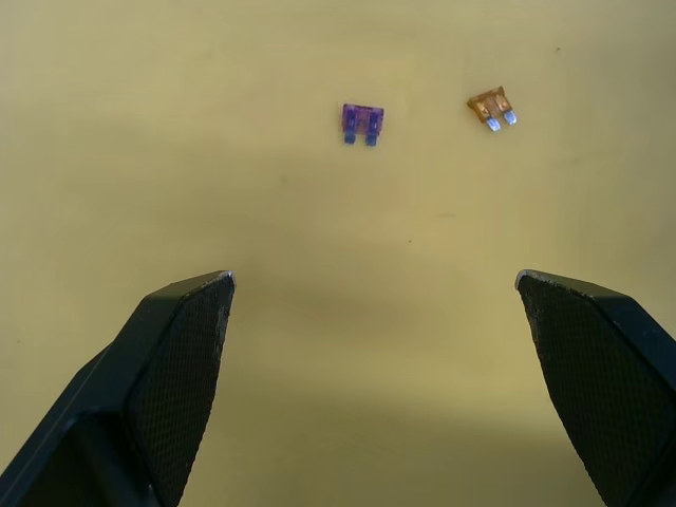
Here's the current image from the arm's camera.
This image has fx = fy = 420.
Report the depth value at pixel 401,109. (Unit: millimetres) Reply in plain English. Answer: That's 189 millimeters.
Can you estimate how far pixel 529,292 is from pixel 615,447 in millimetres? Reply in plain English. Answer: Best guess: 36 millimeters.
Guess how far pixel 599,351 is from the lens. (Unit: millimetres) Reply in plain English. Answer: 71 millimeters or so.
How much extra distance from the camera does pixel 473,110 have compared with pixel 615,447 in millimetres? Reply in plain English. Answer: Looks like 122 millimeters.
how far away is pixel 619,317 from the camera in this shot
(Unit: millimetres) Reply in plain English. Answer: I'd say 70 millimeters.
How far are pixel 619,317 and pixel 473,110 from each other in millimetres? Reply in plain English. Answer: Looks like 143 millimeters.
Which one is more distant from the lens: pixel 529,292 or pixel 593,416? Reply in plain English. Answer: Pixel 529,292 is deeper.
